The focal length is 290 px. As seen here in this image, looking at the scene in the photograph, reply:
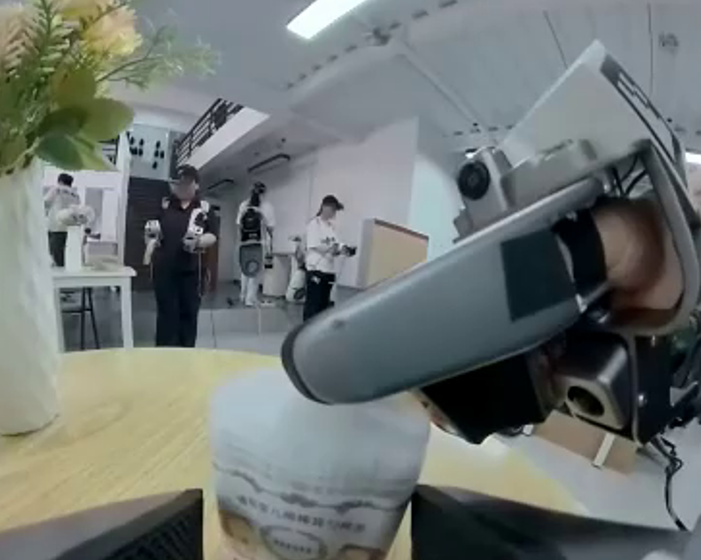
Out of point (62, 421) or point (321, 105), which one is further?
point (321, 105)

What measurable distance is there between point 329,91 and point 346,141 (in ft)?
3.87

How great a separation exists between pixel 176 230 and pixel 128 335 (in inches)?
29.66

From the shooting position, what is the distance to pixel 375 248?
2.64 metres

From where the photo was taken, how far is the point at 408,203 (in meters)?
3.66

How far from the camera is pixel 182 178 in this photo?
1694mm

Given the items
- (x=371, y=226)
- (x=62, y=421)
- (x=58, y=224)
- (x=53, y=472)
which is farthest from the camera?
(x=371, y=226)

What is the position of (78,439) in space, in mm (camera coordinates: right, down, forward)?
(-190, 102, 129)

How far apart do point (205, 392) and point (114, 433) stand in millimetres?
102

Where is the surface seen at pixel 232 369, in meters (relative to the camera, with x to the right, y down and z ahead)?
(-0.141, 0.104, 0.315)

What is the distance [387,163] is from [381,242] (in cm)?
173.6

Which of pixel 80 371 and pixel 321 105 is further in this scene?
pixel 321 105

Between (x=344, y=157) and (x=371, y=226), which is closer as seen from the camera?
(x=371, y=226)

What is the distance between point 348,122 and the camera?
13.234 ft

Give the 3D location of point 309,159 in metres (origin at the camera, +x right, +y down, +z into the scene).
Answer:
(-0.665, -2.128, 5.065)

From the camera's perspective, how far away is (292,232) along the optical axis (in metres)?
5.27

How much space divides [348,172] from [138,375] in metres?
4.49

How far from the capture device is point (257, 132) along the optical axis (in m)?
4.00

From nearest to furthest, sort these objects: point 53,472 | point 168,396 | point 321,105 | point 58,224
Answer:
1. point 53,472
2. point 168,396
3. point 58,224
4. point 321,105

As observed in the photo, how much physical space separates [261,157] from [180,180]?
413.4cm

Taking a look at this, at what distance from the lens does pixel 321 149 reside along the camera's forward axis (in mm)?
4862

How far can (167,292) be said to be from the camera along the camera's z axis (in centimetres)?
173.0

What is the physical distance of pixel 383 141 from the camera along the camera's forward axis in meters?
3.97
